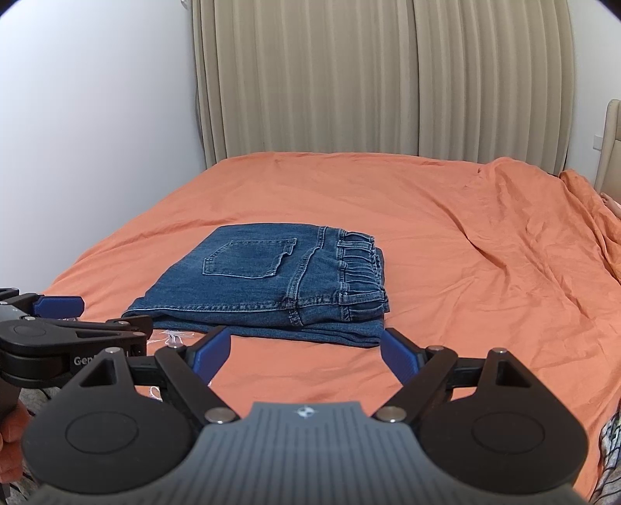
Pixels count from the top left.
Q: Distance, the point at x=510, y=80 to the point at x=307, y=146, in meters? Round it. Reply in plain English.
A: Around 1.5 m, point to point.
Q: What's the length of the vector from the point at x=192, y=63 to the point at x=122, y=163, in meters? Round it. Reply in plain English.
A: Estimated: 0.8 m.
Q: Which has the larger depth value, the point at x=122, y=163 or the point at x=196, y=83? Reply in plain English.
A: The point at x=196, y=83, I'd say.
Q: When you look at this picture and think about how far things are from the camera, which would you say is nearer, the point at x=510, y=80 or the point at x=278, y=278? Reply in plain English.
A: That's the point at x=278, y=278.
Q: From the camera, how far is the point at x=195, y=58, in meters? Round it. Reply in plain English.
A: Around 1.3 m.
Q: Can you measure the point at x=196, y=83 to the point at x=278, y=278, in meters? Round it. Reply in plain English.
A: Straight line: 1.6 m.
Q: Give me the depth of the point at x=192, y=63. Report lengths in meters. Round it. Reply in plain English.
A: It's roughly 1.3 m from the lens.
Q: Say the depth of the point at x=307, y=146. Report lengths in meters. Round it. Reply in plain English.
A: It's 1.6 m away.
